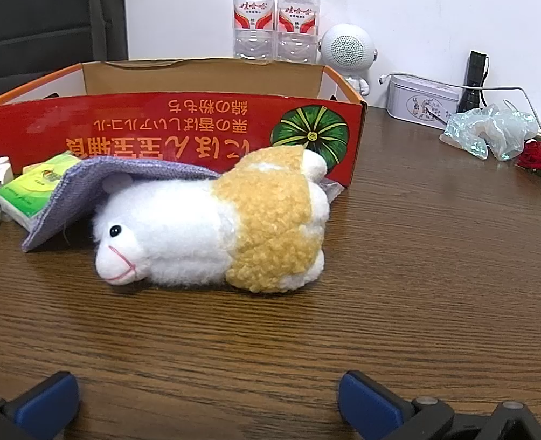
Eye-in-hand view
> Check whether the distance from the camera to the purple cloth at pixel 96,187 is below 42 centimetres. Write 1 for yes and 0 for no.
1
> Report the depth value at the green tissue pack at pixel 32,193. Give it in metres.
0.227
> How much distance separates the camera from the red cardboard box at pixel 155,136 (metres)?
0.301
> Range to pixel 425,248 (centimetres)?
25.9
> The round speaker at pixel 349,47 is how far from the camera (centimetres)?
53.3
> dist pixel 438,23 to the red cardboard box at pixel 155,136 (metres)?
0.525
